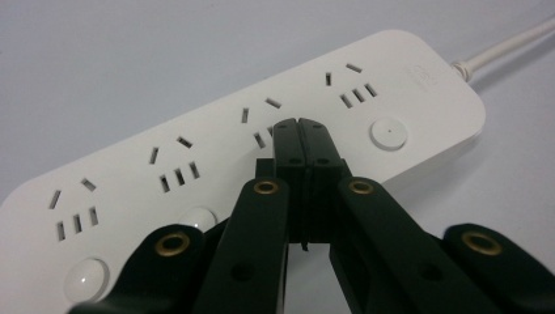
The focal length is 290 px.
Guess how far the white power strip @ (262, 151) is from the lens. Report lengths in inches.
The depth is 4.7 inches.

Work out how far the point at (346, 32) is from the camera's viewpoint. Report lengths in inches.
Its depth is about 7.4 inches.

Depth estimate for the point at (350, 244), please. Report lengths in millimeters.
Roughly 70 millimeters.

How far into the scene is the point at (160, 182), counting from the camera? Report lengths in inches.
That's 4.5 inches.

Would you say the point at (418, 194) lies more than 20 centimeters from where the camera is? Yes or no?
no

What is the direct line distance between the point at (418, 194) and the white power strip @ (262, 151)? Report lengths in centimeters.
8.0 centimeters

